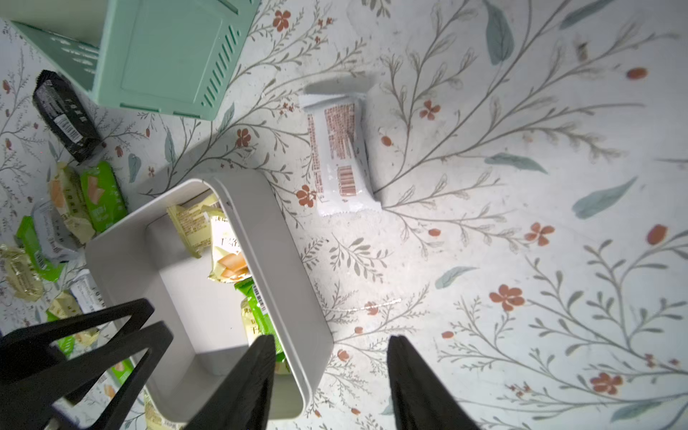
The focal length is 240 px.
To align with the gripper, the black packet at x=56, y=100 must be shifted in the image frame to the right.
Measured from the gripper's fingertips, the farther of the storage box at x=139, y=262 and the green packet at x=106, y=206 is the green packet.
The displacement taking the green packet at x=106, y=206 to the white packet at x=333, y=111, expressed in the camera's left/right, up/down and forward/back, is 26.2 centimetres to the right, 6.1 centimetres up and 10.9 centimetres back.
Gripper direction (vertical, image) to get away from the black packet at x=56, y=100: down.
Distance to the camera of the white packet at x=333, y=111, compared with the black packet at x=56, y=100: closer.
